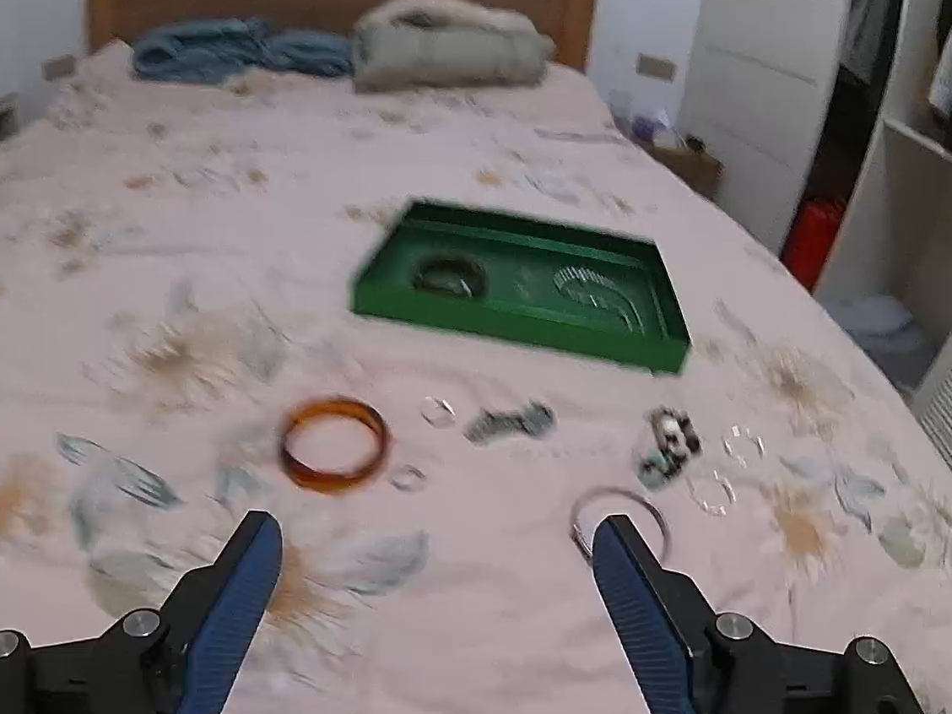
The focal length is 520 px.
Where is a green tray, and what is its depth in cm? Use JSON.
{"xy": [630, 348], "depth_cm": 41.8}
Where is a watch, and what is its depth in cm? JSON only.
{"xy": [509, 421], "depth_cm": 36.8}
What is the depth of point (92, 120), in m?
1.053
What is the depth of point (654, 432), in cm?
36.9
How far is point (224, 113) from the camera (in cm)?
106.1
